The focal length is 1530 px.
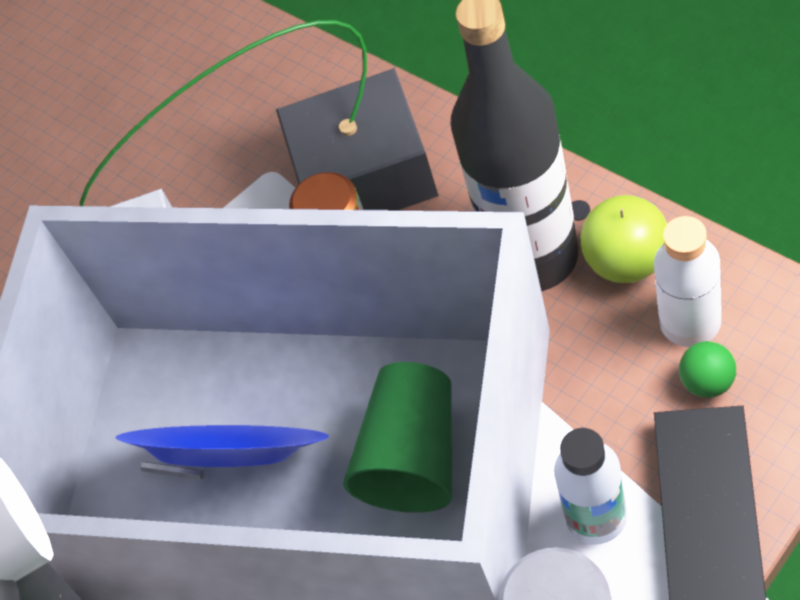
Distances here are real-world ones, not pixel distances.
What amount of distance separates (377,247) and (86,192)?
0.258 metres

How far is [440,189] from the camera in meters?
1.307

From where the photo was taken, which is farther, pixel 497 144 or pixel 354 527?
pixel 354 527

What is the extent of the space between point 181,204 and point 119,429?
22.2cm

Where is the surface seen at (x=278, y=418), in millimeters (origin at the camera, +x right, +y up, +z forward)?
(-97, -95, 1220)

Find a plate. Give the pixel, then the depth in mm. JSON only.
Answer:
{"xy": [222, 440], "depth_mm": 1195}

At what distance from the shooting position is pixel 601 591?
3.233 feet

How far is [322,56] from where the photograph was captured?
140.9 centimetres

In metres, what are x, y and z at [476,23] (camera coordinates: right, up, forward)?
(0.050, 0.181, 0.998)

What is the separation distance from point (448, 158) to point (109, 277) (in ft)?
1.021

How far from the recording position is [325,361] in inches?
48.75

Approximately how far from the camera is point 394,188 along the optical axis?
50.20 inches

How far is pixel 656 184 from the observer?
2.302 m

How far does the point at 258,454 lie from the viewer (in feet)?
3.587

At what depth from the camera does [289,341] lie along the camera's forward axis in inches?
49.39

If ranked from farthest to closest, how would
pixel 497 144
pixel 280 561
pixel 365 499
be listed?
pixel 365 499 > pixel 497 144 > pixel 280 561

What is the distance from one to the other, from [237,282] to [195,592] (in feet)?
0.813
